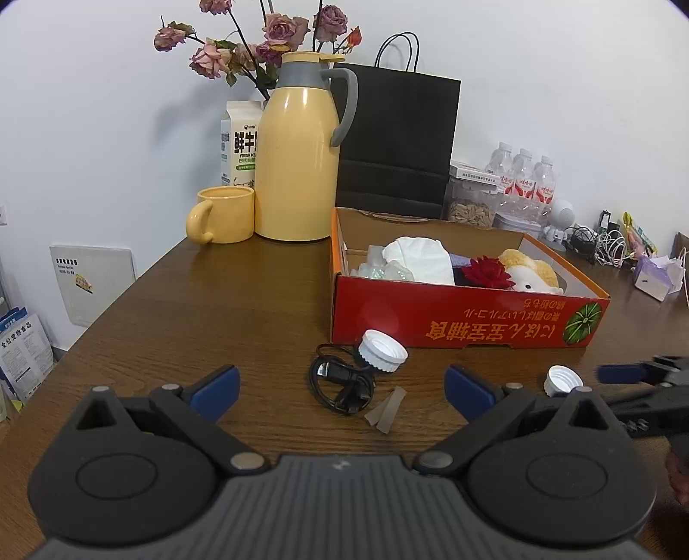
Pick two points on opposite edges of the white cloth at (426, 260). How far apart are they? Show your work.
True size ~ 8.0 cm
Edges: (383, 256), (451, 263)
Size in pixels = sqrt((451 - 383)**2 + (263 - 256)**2) = 68 px
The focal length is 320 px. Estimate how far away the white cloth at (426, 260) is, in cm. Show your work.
Distance from the camera = focal length * true size / size in pixels = 320 * 8.0 / 68 = 37.6 cm
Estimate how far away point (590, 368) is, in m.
0.281
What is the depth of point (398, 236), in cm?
48.0
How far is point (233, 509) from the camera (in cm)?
4.3
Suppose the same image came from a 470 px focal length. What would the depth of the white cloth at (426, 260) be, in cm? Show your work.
Distance from the camera = focal length * true size / size in pixels = 470 * 8.0 / 68 = 55.3 cm
